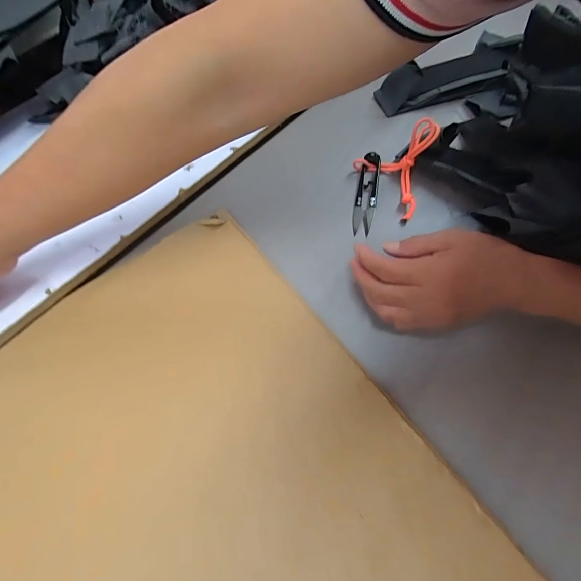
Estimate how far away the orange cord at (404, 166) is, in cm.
34.9
